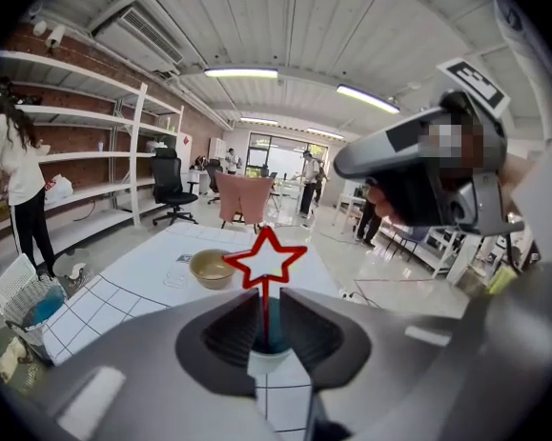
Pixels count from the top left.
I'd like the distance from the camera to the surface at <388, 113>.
The surface at <388, 113> is at a depth of 89.9in.
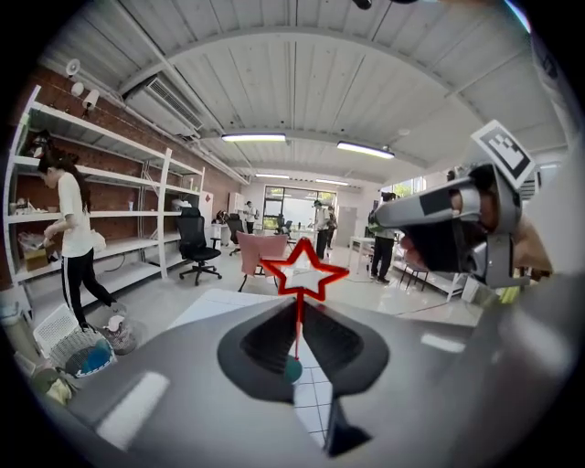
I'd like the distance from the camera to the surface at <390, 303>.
The surface at <390, 303> is at a depth of 67.4in.
